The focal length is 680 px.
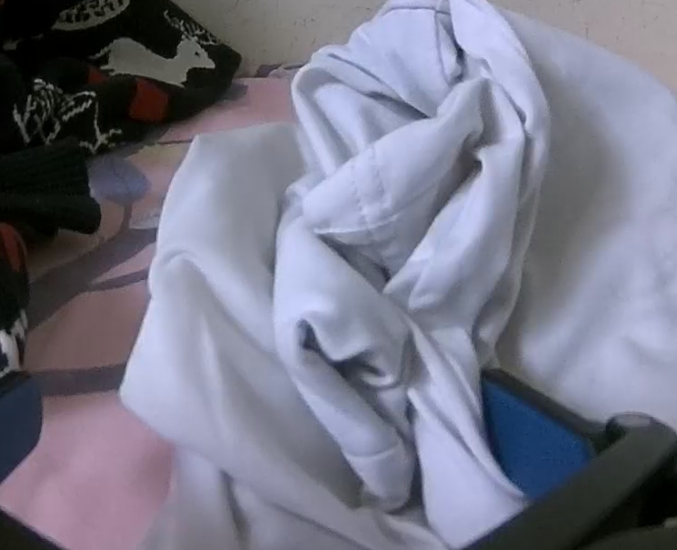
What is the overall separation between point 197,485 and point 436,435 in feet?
0.178

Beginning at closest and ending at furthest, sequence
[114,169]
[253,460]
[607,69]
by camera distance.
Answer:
1. [253,460]
2. [607,69]
3. [114,169]

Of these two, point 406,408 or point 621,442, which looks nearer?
point 621,442

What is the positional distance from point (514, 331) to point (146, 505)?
104 mm

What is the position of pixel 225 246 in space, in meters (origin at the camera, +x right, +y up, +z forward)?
(-0.027, 0.007, 0.164)

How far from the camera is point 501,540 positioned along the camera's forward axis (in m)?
0.070

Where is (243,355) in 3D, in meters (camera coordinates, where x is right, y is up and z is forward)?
(-0.021, -0.018, 0.148)

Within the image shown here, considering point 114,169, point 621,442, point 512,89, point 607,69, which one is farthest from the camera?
point 114,169

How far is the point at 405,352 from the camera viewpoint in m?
0.141

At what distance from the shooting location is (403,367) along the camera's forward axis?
0.139 metres

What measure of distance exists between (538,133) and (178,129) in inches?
8.99

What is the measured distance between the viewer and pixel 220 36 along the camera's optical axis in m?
0.403

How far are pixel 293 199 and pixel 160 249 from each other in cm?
3.6

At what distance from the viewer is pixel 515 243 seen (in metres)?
0.161

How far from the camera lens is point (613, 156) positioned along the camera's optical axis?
19.7cm

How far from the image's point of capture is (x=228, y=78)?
38.3cm

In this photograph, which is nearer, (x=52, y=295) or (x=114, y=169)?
(x=52, y=295)

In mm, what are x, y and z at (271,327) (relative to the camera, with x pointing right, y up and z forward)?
(-15, -12, 152)

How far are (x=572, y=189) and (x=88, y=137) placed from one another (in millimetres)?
217

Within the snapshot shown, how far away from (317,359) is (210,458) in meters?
0.031

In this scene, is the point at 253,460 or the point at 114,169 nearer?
the point at 253,460

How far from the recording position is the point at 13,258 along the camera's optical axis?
178 mm

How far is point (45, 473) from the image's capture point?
0.518ft
